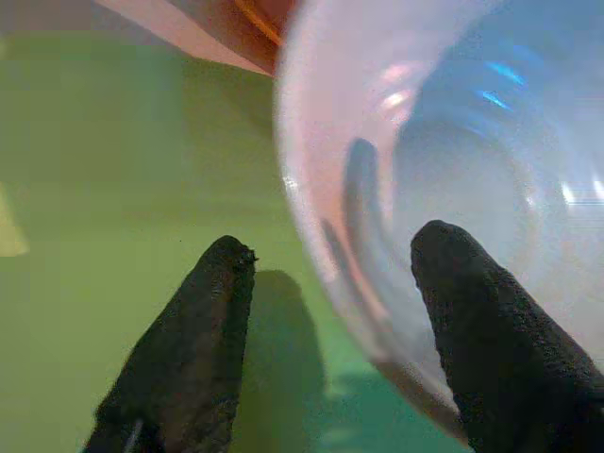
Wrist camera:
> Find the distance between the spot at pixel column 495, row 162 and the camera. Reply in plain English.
It's roughly 5.7in from the lens.
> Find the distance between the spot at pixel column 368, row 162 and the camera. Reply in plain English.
It's roughly 5.1in from the lens.
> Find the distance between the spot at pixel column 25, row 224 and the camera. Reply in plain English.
It's roughly 4.1in from the lens.
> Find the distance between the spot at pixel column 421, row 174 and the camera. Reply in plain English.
It's roughly 5.4in from the lens.
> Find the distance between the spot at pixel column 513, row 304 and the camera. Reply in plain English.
It's roughly 2.7in from the lens.
